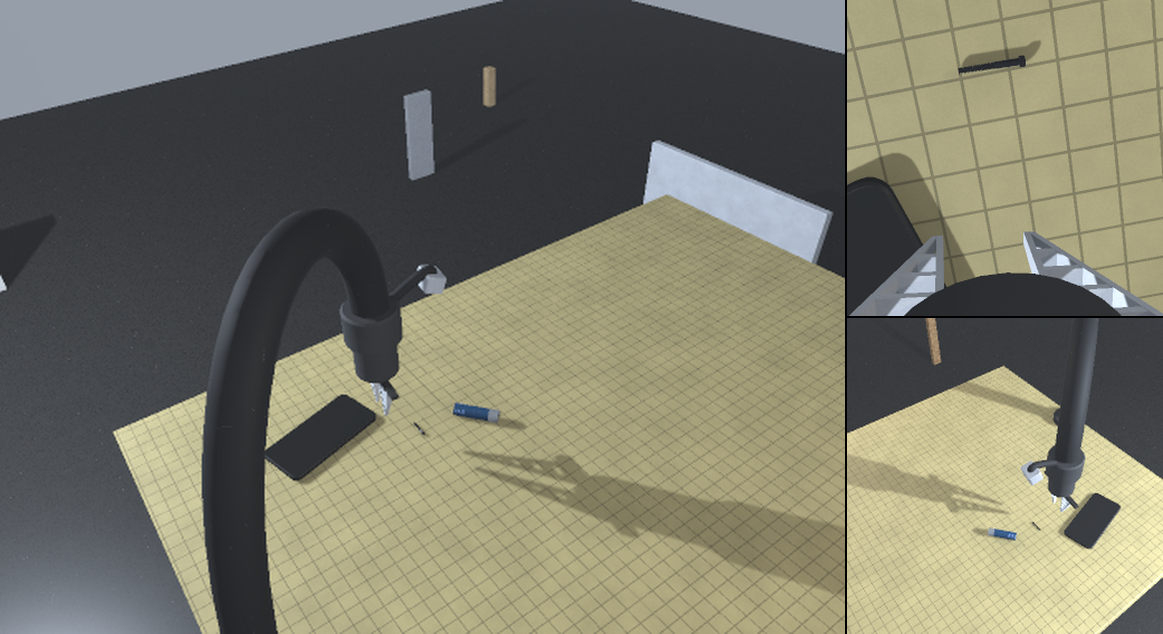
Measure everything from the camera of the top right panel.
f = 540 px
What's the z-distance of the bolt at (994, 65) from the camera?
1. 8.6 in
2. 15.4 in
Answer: 1.
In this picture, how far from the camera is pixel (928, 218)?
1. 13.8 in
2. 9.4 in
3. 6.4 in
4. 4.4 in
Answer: 2.
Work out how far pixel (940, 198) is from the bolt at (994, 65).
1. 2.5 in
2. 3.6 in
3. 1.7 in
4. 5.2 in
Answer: 1.
